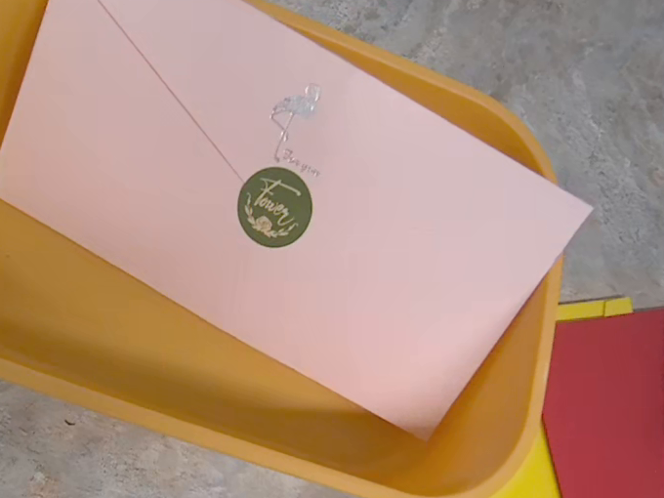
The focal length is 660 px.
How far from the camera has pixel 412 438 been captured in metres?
0.306

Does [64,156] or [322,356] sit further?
[322,356]

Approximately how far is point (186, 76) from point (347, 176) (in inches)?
2.83

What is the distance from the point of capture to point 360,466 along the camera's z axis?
28.4cm

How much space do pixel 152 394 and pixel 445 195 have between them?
5.49 inches

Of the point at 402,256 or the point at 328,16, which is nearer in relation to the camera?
the point at 402,256

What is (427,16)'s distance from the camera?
0.376 metres

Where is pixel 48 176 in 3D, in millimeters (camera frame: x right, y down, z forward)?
(-120, -29, 262)

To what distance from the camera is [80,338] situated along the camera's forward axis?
26.1cm

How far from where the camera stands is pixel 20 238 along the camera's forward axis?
264mm

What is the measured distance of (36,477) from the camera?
23.8 cm

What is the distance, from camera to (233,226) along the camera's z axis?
269 mm

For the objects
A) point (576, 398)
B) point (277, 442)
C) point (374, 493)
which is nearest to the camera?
point (374, 493)

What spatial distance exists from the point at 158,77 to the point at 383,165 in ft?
0.303

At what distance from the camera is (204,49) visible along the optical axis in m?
0.252

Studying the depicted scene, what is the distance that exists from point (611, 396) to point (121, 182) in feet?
0.843

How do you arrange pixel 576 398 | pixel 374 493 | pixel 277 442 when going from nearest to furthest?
1. pixel 374 493
2. pixel 277 442
3. pixel 576 398

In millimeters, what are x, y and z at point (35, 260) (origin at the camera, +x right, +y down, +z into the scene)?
(-128, 4, 263)

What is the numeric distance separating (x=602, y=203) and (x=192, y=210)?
0.227 m

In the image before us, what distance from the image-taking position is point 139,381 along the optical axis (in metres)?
0.265

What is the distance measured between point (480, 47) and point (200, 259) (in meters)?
0.198

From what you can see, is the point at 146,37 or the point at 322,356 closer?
the point at 146,37

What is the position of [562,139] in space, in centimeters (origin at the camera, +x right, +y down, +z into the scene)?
(11.5, -5.1, 38.6)
